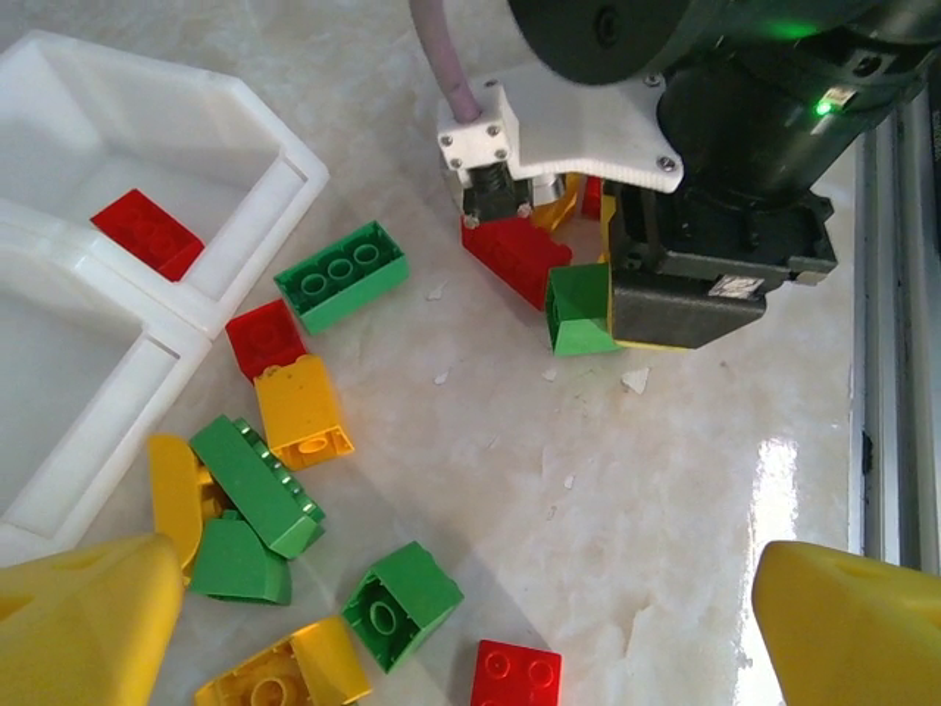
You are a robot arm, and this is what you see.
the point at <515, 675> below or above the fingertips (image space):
below
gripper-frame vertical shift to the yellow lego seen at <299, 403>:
down: 6.0 centimetres
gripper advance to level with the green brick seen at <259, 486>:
12.3 centimetres
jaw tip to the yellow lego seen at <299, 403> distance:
18.0 centimetres
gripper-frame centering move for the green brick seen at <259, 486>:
left: 8.6 centimetres / down: 8.2 centimetres
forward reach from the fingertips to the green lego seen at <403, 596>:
8.7 centimetres
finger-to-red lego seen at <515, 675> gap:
14.6 centimetres
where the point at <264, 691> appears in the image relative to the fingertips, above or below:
below
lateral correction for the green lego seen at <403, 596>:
left
